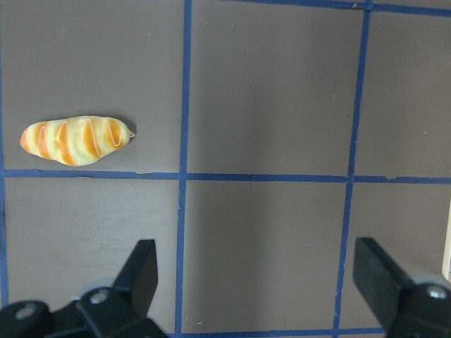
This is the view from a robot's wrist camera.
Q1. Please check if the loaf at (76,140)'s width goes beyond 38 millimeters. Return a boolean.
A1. True

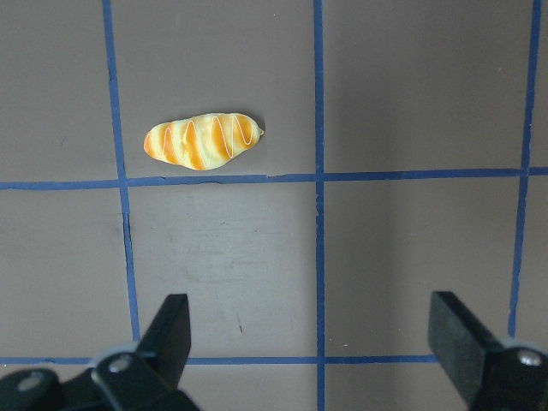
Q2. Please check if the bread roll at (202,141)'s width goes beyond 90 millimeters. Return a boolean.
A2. False

